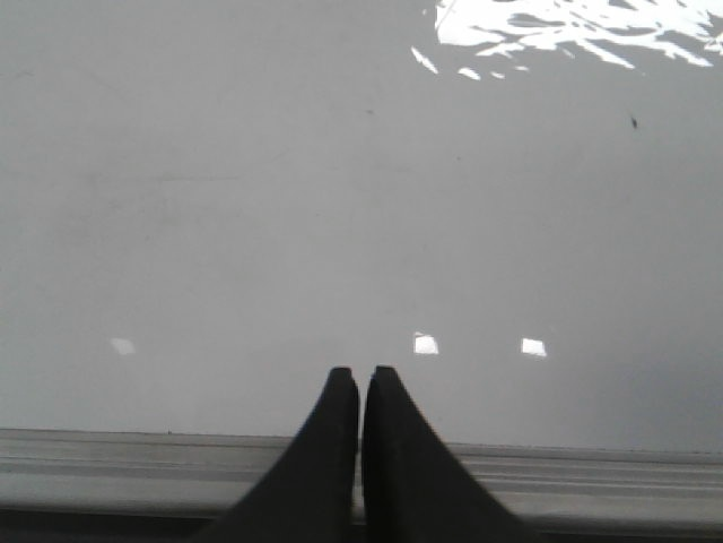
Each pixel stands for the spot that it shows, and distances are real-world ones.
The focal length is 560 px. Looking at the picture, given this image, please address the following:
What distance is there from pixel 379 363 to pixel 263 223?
66 mm

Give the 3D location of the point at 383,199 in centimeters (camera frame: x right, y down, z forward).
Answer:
(0.8, -1.8, 20.4)

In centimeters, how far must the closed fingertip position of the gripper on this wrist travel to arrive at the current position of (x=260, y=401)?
8.9

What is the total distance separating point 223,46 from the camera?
8.26 inches

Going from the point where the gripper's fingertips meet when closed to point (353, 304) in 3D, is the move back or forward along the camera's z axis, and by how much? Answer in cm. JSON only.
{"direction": "forward", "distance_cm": 8.4}

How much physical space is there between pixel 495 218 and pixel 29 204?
0.560 feet

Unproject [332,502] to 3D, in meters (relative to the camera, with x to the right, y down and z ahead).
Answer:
(-0.004, 0.031, 0.069)

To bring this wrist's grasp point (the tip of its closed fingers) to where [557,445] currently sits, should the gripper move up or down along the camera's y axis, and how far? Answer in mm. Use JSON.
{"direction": "down", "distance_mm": 35}

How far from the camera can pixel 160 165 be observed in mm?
207

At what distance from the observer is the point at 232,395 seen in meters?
0.195

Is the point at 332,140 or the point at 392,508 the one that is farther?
the point at 332,140

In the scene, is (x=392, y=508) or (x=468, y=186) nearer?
(x=392, y=508)

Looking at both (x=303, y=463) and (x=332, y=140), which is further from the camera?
(x=332, y=140)

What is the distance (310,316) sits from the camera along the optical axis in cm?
20.0

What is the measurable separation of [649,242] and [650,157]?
1.22 inches

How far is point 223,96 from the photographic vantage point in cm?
20.9

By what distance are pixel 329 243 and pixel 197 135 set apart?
2.51 inches

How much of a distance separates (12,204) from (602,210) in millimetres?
216

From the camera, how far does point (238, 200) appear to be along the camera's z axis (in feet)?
0.673

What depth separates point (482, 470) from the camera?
177 millimetres

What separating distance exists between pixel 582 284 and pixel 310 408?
0.106 m

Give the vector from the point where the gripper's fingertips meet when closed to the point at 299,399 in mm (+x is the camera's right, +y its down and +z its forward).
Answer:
(-22, 20, 81)

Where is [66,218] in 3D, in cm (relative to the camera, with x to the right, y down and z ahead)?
(-10.8, -1.1, 20.5)

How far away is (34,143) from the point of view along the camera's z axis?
208 millimetres

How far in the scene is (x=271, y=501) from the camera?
68 mm
